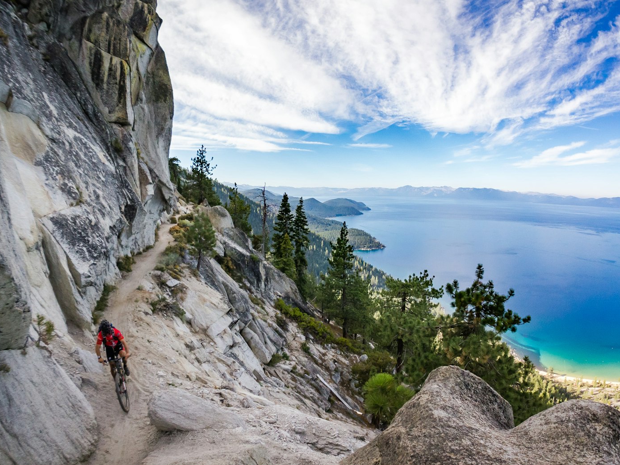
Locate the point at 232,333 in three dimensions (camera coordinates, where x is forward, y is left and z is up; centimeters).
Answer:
(2084, 459, -637)

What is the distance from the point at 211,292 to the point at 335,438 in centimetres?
1380

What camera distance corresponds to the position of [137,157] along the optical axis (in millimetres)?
29131

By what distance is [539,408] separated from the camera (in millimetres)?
13267

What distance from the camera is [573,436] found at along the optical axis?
17.7ft

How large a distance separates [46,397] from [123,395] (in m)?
2.27

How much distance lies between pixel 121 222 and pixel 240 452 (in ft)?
54.7

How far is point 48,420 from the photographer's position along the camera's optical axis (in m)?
7.78

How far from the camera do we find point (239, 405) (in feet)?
39.5

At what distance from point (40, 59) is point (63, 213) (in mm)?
11085

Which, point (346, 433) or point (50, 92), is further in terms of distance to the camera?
point (50, 92)

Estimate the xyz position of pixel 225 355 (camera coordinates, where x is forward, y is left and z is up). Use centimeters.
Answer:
(1839, 444, -685)

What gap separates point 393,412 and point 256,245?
3324 cm

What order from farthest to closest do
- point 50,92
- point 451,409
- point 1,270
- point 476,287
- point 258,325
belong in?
point 258,325 → point 50,92 → point 476,287 → point 1,270 → point 451,409

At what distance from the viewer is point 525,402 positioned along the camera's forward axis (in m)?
13.0

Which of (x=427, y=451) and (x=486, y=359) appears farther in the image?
(x=486, y=359)

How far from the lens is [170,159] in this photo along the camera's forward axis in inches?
2436

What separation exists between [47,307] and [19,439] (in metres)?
5.49

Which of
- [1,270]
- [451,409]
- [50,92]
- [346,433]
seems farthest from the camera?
[50,92]

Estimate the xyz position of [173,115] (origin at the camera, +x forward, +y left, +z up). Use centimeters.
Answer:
(3731, 1421, 1245)

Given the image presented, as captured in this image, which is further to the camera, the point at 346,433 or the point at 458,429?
the point at 346,433

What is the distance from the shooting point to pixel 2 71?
16634 mm

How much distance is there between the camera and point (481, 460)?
4.98 meters
